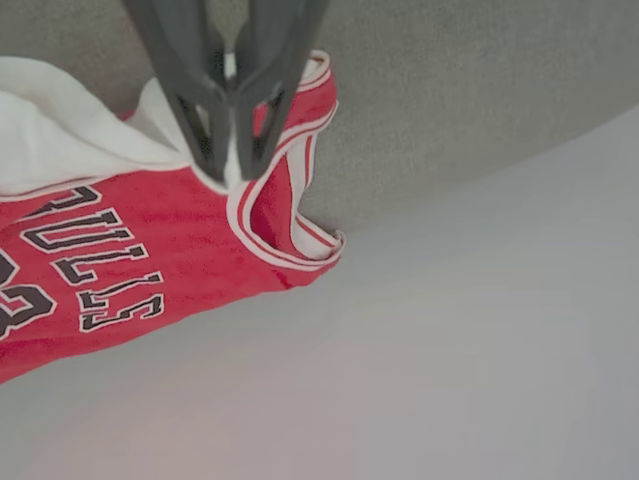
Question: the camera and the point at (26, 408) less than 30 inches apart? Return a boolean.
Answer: true

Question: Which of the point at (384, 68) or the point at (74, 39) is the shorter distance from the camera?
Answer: the point at (74, 39)

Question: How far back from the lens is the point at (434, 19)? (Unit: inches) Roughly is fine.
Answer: 11 inches

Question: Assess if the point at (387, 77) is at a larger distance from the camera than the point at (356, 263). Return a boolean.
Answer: false

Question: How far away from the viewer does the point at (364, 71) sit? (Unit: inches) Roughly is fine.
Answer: 11 inches

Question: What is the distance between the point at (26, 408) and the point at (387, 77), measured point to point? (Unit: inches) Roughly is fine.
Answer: 16 inches

